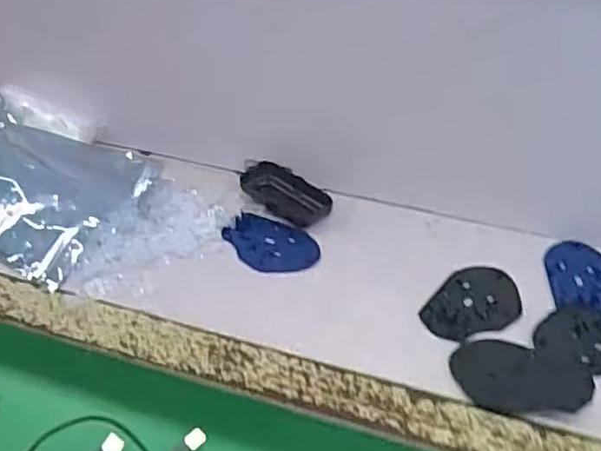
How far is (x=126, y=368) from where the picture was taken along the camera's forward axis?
1.903ft

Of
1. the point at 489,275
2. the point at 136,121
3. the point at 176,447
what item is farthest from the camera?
the point at 136,121

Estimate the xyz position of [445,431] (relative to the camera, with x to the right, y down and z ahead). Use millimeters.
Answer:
(113, 160, 526)

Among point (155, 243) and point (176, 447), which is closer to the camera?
point (176, 447)

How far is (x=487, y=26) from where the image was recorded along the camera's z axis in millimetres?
683

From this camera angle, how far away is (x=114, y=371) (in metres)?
0.577

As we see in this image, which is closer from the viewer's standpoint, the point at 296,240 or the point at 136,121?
the point at 296,240

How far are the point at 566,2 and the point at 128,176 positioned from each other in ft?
1.615

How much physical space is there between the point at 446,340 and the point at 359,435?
130mm

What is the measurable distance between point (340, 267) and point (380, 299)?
0.062 m

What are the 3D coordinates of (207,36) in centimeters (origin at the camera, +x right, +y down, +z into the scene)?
(-12.4, -25.0, 85.8)

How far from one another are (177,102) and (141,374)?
0.504m

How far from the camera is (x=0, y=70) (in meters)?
0.989

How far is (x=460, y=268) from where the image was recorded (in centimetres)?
67.5

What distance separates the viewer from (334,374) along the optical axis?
569mm

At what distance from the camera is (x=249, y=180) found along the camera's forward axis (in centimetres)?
76.9

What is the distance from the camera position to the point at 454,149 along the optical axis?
0.814 m

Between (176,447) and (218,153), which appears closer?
(176,447)

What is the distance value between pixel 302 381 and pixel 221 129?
501mm

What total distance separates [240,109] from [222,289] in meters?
0.364

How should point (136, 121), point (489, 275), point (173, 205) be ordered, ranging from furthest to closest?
point (136, 121) > point (173, 205) > point (489, 275)

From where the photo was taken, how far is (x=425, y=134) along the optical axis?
816mm

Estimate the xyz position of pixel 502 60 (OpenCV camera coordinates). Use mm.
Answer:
(217, -178, 705)
